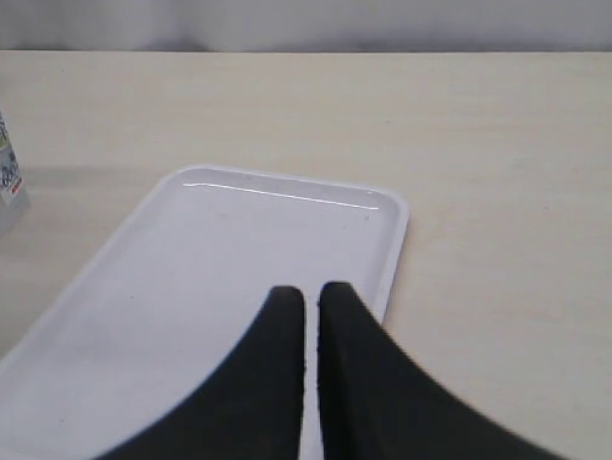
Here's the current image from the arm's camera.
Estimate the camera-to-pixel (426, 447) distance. It's roughly 6.3 cm from the lens.
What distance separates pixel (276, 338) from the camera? Estimated at 9.3 cm.
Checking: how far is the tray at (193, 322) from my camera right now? Around 37.4 cm.
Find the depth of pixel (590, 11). I'd estimate 64.0 cm.
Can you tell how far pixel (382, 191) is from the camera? The camera is 45.3 cm from pixel (382, 191).
